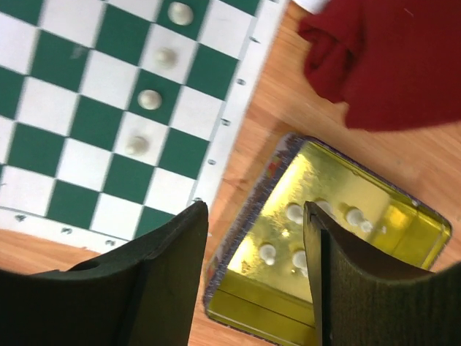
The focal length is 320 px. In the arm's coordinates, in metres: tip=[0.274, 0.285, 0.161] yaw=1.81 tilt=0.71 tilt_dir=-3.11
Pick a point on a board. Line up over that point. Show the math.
Board: at (60, 64)
Going straight down, the gripper lands at: (234, 163)
Offset right in the image ~ -0.135 m
Offset up in the image ~ 0.082 m
Image right, in the arm's axes = (cos(yaw), sin(yaw)) = (cos(1.81), sin(1.81)) = (-0.237, 0.972)
Image up, in the arm's axes = (-sin(yaw), cos(yaw)) = (-0.972, -0.237)
Move = offset right * image right + offset up * image up = -0.135 * (-0.237, 0.972) + 0.082 * (-0.972, -0.237) = (-0.048, -0.151) m
New position = tip + move = (0.274, 0.285) + (-0.048, -0.151) = (0.226, 0.134) m
Distance to move = sqrt((-0.048)**2 + (-0.151)**2) = 0.158 m
Lined up to begin with (within 0.02 m)? 0.158 >= 0.02, so no
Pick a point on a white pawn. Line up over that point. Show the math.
White pawn: at (178, 12)
Going straight down, the gripper lands at: (234, 163)
Offset right in the image ~ -0.043 m
Offset up in the image ~ 0.123 m
Image right, in the arm's axes = (cos(yaw), sin(yaw)) = (cos(1.81), sin(1.81)) = (-0.237, 0.972)
Image up, in the arm's axes = (-sin(yaw), cos(yaw)) = (-0.972, -0.237)
Move = offset right * image right + offset up * image up = -0.043 * (-0.237, 0.972) + 0.123 * (-0.972, -0.237) = (-0.109, -0.071) m
New position = tip + move = (0.274, 0.285) + (-0.109, -0.071) = (0.165, 0.214) m
Distance to move = sqrt((-0.109)**2 + (-0.071)**2) = 0.130 m
Lined up to begin with (within 0.02 m)? 0.130 >= 0.02, so no
